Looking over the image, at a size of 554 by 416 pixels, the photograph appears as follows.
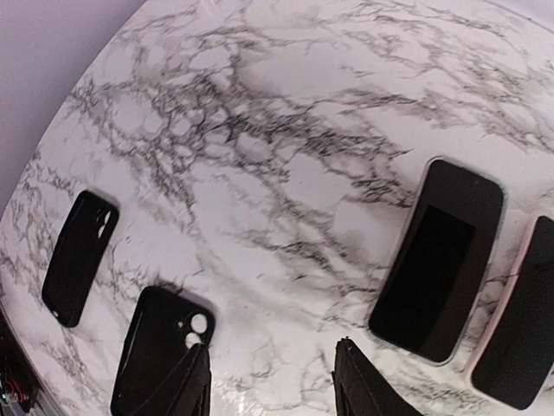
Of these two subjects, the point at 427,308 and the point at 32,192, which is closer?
the point at 427,308

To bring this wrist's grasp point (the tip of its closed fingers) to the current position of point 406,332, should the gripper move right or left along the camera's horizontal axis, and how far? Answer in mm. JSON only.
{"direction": "right", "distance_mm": 95}

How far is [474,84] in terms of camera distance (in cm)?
23.0

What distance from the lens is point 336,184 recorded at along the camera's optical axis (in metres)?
0.24

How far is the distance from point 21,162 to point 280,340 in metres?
0.52

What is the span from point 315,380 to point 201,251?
0.465ft

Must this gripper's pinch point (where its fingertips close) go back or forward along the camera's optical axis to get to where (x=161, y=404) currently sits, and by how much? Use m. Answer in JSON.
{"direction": "back", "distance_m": 0.036}

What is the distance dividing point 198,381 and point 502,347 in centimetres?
21.0

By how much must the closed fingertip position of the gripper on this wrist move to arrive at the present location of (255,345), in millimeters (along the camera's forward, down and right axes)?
(121, 56, -12)

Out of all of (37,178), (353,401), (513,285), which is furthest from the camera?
(37,178)

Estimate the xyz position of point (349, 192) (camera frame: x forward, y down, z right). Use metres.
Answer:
(0.233, -0.010, 0.063)

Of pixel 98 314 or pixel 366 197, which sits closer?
pixel 366 197

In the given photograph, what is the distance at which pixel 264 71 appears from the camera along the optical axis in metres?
0.29

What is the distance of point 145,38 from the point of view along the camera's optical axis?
0.39m

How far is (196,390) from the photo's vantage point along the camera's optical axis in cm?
7.5

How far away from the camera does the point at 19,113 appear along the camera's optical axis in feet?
1.22

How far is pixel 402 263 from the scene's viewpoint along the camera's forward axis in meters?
0.20

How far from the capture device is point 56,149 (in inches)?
14.46

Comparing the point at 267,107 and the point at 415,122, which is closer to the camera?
the point at 415,122

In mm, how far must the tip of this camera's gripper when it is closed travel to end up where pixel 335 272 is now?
132

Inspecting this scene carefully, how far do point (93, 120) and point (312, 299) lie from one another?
1.204ft

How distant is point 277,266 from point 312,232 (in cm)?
3.8

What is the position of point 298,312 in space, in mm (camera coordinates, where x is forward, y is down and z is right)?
(215, 80, 21)

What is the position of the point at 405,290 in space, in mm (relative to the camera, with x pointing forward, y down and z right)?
(191, 60, 96)

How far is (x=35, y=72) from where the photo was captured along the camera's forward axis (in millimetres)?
367

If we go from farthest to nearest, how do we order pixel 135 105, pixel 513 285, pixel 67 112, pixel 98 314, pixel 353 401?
pixel 67 112 → pixel 135 105 → pixel 98 314 → pixel 513 285 → pixel 353 401

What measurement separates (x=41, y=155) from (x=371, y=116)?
18.68 inches
